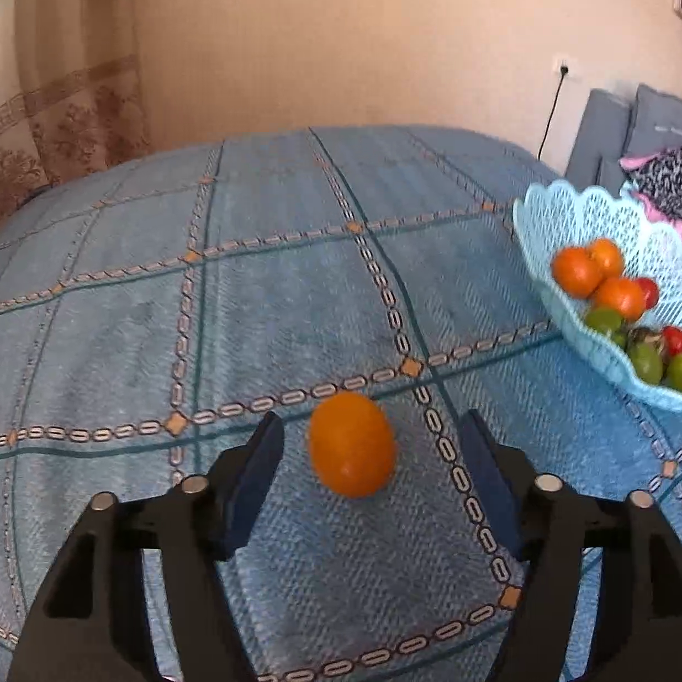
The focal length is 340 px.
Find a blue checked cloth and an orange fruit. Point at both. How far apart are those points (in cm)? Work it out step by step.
Blue checked cloth: at (164, 299), depth ≈ 19.2 cm
Orange fruit: at (352, 448), depth ≈ 11.7 cm
Gap in the image plane ≈ 14.2 cm
Depth gap = 19.2 - 11.7 = 7.5 cm
Total distance = √(gap in the image plane² + depth gap²) = √(14.2² + 7.5²) = 16.1 cm
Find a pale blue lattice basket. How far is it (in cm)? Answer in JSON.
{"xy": [557, 217], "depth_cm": 23.5}
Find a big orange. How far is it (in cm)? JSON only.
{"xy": [622, 294], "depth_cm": 17.4}
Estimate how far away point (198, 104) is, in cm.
77.1
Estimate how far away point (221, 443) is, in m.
0.141
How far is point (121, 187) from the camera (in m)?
0.287
